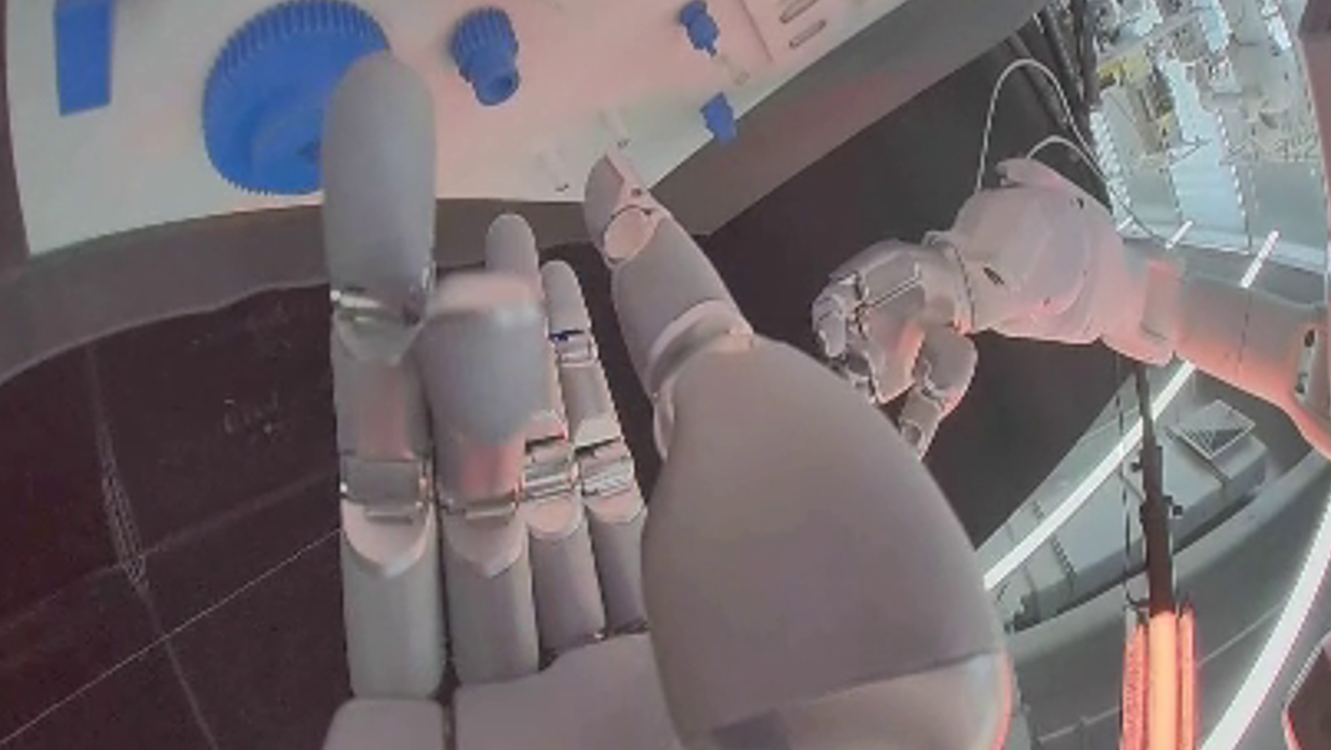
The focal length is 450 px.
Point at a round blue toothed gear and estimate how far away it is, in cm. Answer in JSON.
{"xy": [483, 44], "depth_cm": 12.0}
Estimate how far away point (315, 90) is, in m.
0.087
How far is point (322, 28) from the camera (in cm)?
7.7
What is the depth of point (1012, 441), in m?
1.175
